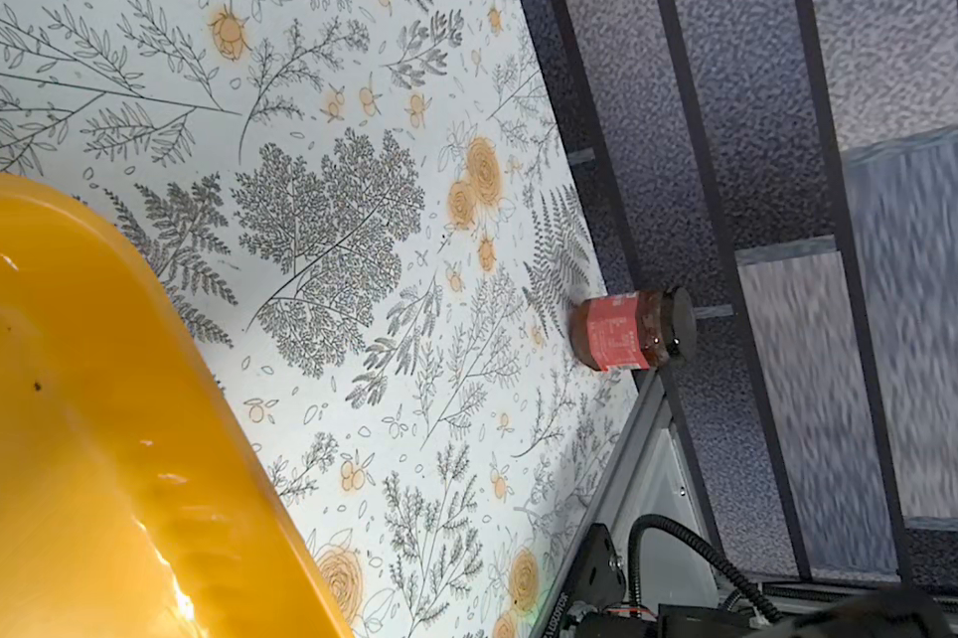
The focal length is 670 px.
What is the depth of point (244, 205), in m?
0.305
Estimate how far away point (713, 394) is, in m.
0.683
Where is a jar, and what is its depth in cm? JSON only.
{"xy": [629, 330], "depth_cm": 50.7}
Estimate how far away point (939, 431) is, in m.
0.587
